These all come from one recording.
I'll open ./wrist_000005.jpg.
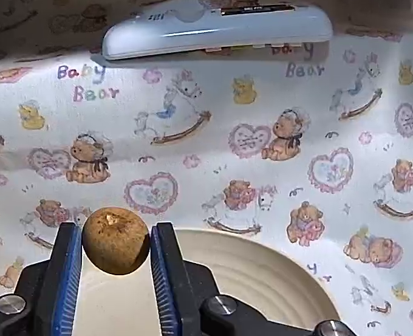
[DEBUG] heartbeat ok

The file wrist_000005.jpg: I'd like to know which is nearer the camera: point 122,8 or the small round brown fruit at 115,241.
Should be the small round brown fruit at 115,241.
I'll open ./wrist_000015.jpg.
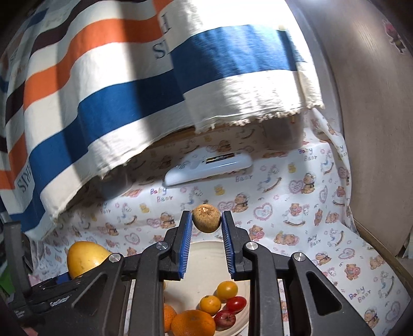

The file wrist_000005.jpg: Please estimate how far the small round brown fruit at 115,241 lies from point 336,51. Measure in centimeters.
Just about 19.0 cm.
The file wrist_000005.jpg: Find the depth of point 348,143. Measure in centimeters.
Point 348,143 sits about 26.2 cm away.
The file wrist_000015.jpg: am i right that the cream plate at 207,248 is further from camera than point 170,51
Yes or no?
yes
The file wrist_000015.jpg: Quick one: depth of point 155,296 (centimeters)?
It's about 4.3 cm away.
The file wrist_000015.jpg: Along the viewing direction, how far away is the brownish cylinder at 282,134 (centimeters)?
Around 25.1 cm.
